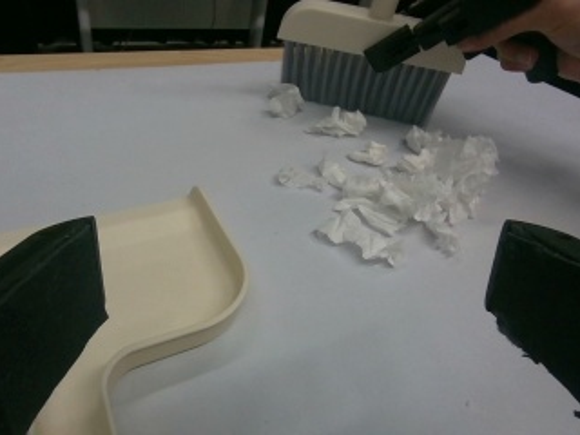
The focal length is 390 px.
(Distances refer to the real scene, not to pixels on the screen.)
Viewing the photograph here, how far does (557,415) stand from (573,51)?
0.838 ft

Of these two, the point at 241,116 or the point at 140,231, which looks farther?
the point at 241,116

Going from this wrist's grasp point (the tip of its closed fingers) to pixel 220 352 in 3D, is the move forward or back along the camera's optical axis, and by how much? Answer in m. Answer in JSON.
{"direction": "forward", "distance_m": 0.062}

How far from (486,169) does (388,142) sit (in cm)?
9.2

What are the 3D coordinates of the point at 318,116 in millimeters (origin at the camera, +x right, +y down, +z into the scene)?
(26, -96, 379)

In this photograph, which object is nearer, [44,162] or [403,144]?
[44,162]

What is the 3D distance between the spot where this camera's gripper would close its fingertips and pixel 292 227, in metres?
0.138

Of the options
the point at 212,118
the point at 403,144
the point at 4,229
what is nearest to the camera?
the point at 4,229

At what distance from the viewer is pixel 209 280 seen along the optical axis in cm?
20.6

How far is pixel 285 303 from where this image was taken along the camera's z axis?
20.5cm

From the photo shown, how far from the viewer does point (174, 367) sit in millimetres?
166

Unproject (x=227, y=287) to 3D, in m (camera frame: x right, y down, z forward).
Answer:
(-0.033, 0.036, 0.202)

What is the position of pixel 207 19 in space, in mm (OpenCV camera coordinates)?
(-368, -884, 1720)

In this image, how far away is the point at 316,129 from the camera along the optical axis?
35.4 cm

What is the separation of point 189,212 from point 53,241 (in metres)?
0.173

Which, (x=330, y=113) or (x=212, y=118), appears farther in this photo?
(x=330, y=113)

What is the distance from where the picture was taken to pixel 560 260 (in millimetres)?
73

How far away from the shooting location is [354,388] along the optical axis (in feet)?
0.582

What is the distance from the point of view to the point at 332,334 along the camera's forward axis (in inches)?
7.74

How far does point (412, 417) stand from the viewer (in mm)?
173

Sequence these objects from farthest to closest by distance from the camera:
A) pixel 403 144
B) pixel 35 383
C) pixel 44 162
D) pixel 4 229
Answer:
pixel 403 144 → pixel 44 162 → pixel 4 229 → pixel 35 383

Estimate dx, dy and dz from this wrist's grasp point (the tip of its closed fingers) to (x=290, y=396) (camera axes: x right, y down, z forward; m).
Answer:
(0.000, 0.069, 0.054)

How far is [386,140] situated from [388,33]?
90 millimetres

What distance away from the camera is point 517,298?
8.2cm

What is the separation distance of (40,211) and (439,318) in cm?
23.3

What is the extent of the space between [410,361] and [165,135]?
0.768ft

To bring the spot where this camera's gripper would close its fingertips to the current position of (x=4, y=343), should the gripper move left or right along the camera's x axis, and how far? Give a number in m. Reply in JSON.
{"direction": "left", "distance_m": 0.042}
